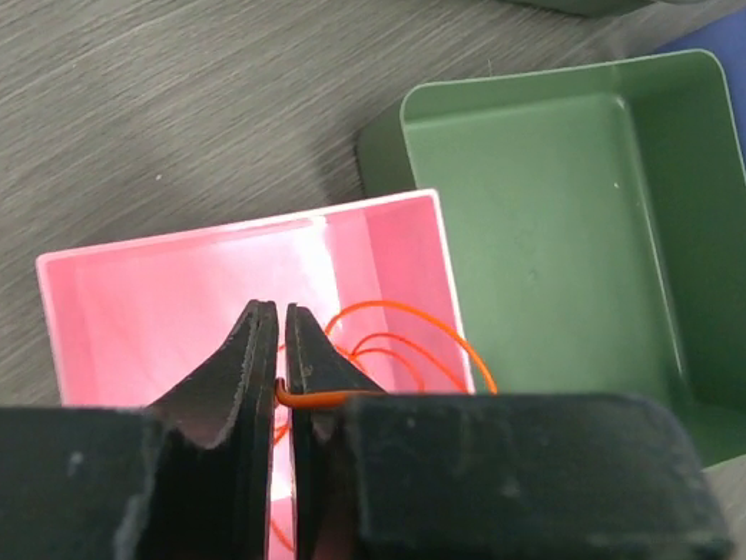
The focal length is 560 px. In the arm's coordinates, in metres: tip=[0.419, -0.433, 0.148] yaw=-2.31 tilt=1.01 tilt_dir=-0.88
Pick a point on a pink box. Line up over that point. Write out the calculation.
Pink box: at (139, 308)
Where the gripper would land: (224, 315)
Gap right in the picture ≈ -0.039 m
Gap up in the picture ≈ 0.003 m
Picture right, in the arm's axes = (cos(yaw), sin(yaw)) = (cos(-2.31), sin(-2.31)) = (-0.674, -0.739)
Picture up, in the arm's axes = (-sin(yaw), cos(yaw)) = (0.739, -0.674)
Move = gap right × picture right + gap up × picture up = -0.039 × (-0.674, -0.739) + 0.003 × (0.739, -0.674) = (0.029, 0.027) m
Goal = tip + move = (0.419, -0.433) + (0.029, 0.027) = (0.448, -0.406) m
Length of the move = √(0.029² + 0.027²) = 0.040 m
Lined up already (within 0.02 m)? 0.040 ≥ 0.02, so no
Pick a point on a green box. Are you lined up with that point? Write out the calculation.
Green box: at (592, 182)
Where the gripper would land: (224, 315)
Gap right in the picture ≈ 0.213 m
Gap up in the picture ≈ 0.077 m
Picture right, in the arm's axes = (cos(yaw), sin(yaw)) = (cos(-2.31), sin(-2.31)) = (-0.674, -0.739)
Picture up, in the arm's axes = (-sin(yaw), cos(yaw)) = (0.739, -0.674)
Move = gap right × picture right + gap up × picture up = 0.213 × (-0.674, -0.739) + 0.077 × (0.739, -0.674) = (-0.087, -0.209) m
Goal = tip + move = (0.419, -0.433) + (-0.087, -0.209) = (0.332, -0.642) m
Length of the move = √((-0.087)² + (-0.209)²) = 0.226 m
Lined up (within 0.02 m)? 0.226 ≥ 0.02, so no
